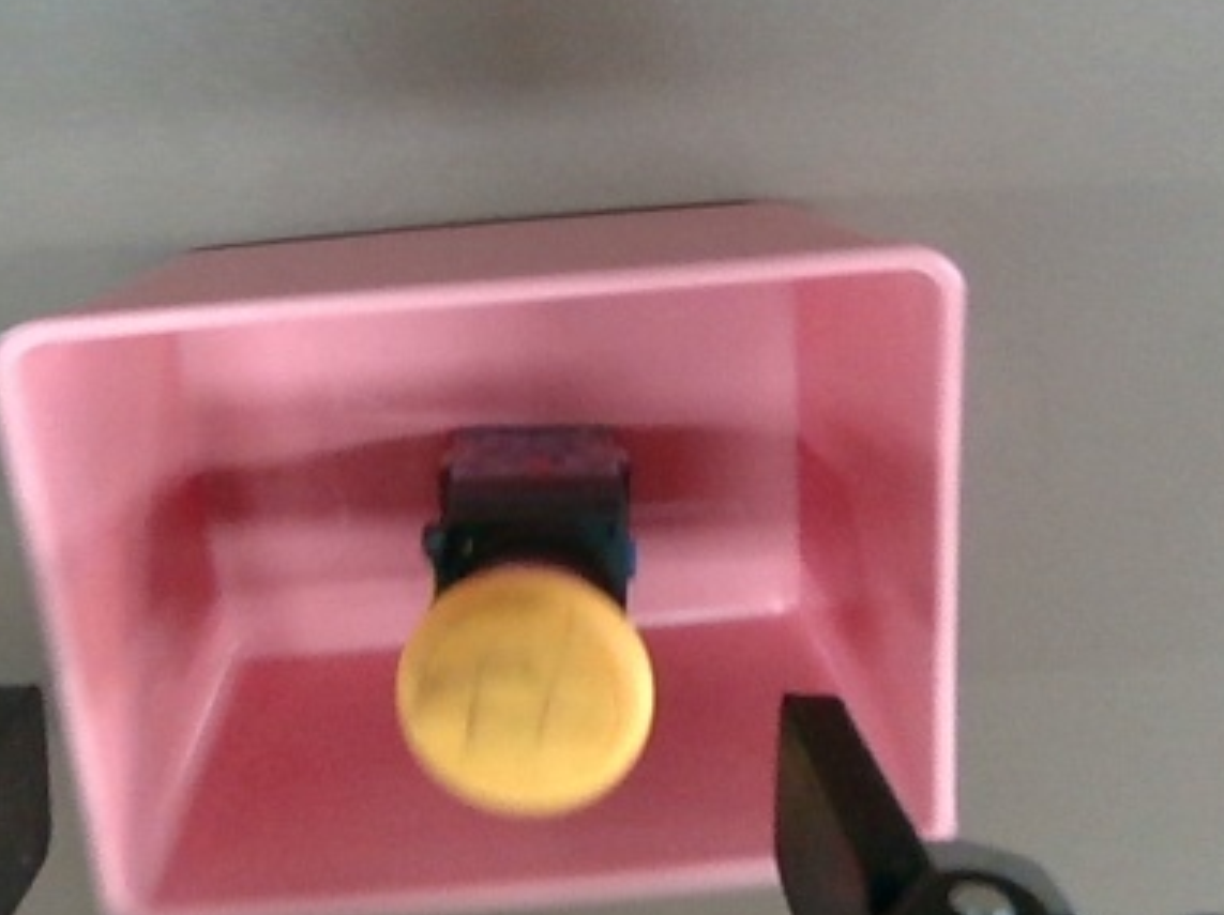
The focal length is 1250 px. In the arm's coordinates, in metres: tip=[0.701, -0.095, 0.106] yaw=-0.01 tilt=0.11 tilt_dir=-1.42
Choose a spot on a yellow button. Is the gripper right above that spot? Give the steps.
Yellow button: pixel (528, 698)
Where the gripper would land: (430, 623)
Offset right in the picture ≈ 0.015 m
Offset up in the picture ≈ -0.010 m
Picture right, in the arm's axes = (cos(yaw), sin(yaw)) = (cos(-0.01), sin(-0.01)) = (1.000, -0.010)
Picture up, in the arm's axes = (-sin(yaw), cos(yaw)) = (0.010, 1.000)
Move = offset right × picture right + offset up × picture up = 0.015 × (1.000, -0.010) + (-0.010) × (0.010, 1.000) = (0.015, -0.010) m
New position = tip + move = (0.701, -0.095) + (0.015, -0.010) = (0.716, -0.105) m
Length of the move = √(0.015² + (-0.010)²) = 0.018 m
Lined up (within 0.02 m)? 0.018 < 0.02, so yes
